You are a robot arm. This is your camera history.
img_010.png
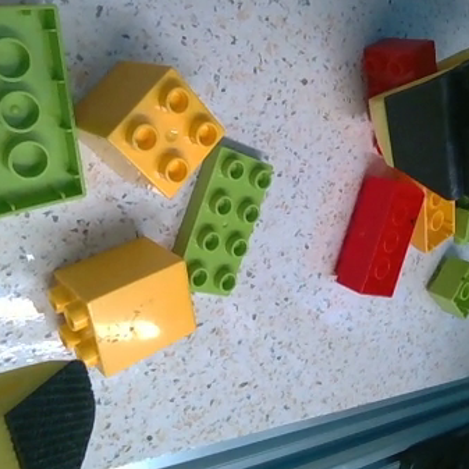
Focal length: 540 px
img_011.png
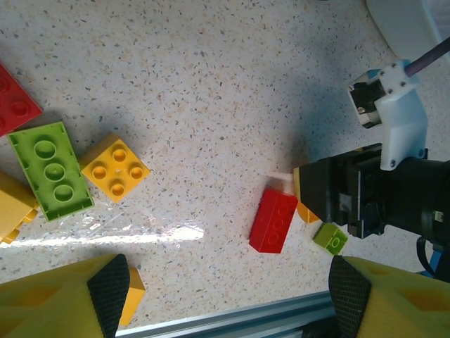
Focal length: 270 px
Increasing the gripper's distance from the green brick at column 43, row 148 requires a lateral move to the right.
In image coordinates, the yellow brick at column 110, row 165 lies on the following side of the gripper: left.
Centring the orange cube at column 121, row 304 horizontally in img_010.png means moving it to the right.
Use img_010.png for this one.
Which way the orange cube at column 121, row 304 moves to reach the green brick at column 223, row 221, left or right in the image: right.
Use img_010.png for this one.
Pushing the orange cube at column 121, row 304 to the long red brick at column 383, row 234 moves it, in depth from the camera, farther
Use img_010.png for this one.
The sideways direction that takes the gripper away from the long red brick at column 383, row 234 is left.
